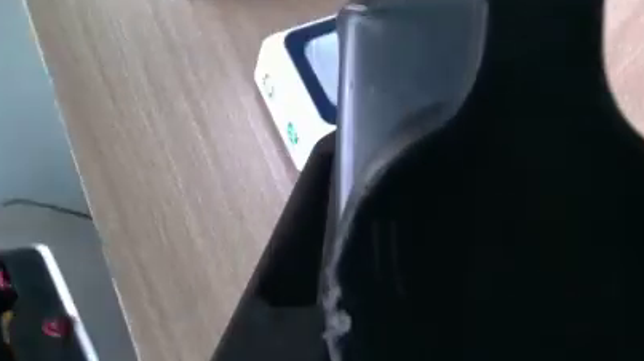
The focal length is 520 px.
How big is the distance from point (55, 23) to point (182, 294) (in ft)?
0.76

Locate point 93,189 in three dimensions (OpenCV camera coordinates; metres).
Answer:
(-0.153, 0.006, 0.380)

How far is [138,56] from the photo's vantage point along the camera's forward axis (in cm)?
42.8

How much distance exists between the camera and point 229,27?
0.46m

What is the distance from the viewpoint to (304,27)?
0.40 meters

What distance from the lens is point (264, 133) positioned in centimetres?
42.3

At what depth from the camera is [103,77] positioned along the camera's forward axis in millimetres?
414

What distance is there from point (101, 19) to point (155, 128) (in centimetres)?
10.4

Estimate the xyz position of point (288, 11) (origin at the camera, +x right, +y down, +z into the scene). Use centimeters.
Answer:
(-2.8, -15.1, 47.7)

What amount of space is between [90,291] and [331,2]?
1.973ft

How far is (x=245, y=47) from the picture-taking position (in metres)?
0.45

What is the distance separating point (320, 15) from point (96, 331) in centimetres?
59.6

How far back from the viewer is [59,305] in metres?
0.80

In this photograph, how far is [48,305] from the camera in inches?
31.31

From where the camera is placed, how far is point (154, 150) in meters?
0.40

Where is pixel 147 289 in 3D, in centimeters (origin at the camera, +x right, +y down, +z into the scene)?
(-11.1, 7.1, 36.0)

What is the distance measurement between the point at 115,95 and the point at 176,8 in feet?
0.31

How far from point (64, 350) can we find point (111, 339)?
0.06 metres
